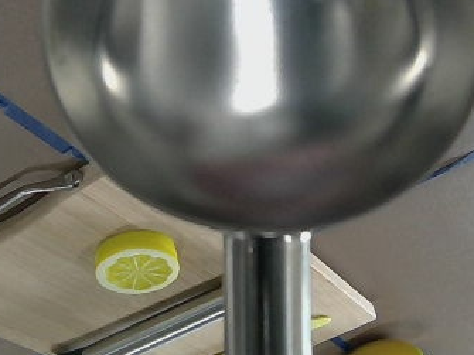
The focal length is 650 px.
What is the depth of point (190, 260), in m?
0.492
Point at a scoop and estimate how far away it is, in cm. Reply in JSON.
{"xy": [266, 28], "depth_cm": 11.0}
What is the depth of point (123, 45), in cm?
11.7
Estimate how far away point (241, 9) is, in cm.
11.0
